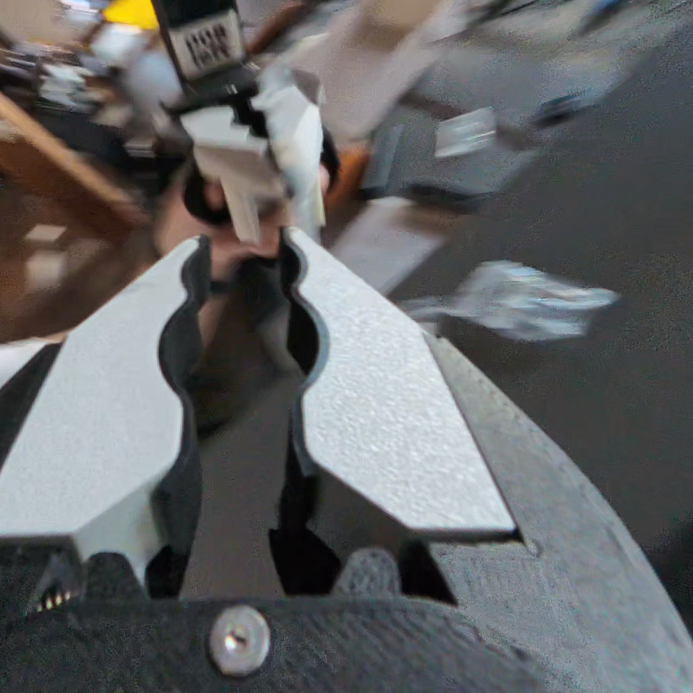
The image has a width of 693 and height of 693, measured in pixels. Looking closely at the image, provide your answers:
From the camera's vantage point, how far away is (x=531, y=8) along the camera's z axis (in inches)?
88.21

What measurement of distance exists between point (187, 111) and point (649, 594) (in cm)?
26.3

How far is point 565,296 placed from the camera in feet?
0.92

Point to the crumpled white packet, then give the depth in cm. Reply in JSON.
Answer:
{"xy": [297, 147], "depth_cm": 19.1}

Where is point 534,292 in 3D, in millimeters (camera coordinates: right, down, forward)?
(92, -31, 289)

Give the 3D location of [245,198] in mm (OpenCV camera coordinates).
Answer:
(-47, -67, 220)

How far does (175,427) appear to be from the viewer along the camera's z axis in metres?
0.08

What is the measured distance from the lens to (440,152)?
3.533 ft

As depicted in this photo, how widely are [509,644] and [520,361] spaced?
23.3cm

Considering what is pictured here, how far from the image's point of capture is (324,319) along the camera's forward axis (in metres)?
0.10

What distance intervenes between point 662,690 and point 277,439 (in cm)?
28.2

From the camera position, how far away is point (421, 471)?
7.7 cm

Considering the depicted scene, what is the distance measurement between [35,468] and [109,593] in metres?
0.02

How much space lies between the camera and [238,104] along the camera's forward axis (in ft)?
0.83

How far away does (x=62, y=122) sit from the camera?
2.15 meters
